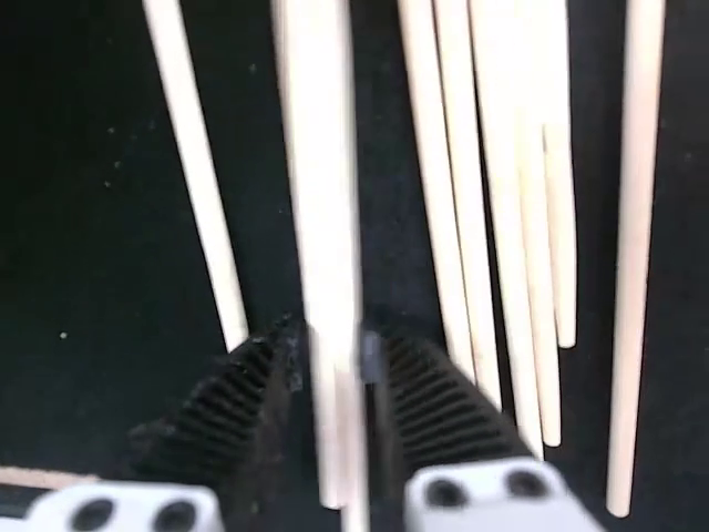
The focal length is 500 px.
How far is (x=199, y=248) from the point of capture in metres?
0.112

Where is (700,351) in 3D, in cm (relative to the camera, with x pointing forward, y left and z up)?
(12.6, -8.8, -2.3)

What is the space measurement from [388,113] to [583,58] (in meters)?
0.039

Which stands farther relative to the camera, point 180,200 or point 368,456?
point 368,456

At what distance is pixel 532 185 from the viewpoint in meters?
0.107

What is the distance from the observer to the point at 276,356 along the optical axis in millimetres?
107

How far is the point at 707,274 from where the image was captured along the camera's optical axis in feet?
0.384

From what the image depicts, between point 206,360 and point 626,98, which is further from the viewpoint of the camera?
point 206,360

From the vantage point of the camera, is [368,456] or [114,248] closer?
[114,248]

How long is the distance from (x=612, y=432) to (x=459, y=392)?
0.215ft

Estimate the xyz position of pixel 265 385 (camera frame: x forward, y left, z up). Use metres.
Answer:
(0.100, 0.017, -0.025)

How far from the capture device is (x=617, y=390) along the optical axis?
128 millimetres

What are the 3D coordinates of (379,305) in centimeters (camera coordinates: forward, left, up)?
(11.8, -0.7, -1.1)

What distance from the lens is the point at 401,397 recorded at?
0.320 feet

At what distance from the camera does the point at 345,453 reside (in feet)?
0.428

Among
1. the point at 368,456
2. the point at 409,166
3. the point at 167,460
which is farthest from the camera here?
the point at 368,456

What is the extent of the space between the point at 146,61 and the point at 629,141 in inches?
3.80

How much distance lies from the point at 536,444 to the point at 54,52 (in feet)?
0.470

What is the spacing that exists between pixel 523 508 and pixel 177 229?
0.275 ft

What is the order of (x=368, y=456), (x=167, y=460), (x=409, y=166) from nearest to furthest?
(x=167, y=460) < (x=409, y=166) < (x=368, y=456)

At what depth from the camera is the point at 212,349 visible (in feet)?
0.400

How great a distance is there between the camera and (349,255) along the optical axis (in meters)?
0.112

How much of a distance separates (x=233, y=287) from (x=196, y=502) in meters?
0.051
